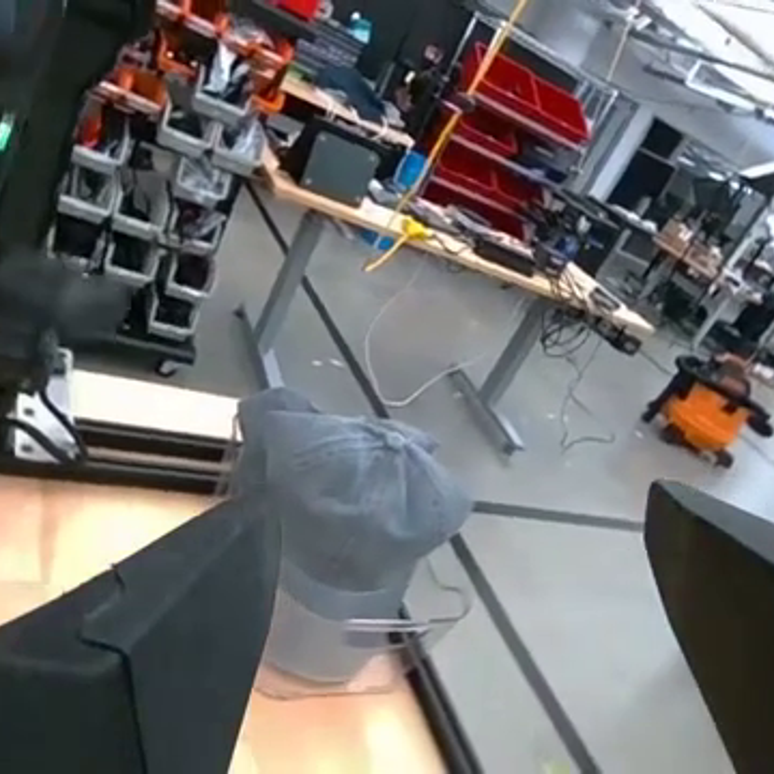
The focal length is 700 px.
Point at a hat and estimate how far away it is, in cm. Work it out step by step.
Pixel: (342, 476)
Opposite edges: (290, 671), (367, 421)
Size in pixels = √((367 − 290)² + (671 − 421)²) = 262 px
Actual size ≈ 21.2 cm
Depth = focal length × actual size ÷ size in pixels = 700 × 21.2 ÷ 262 = 56.6 cm
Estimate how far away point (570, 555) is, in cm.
268.2
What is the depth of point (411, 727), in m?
0.577
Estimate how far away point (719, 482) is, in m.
4.083
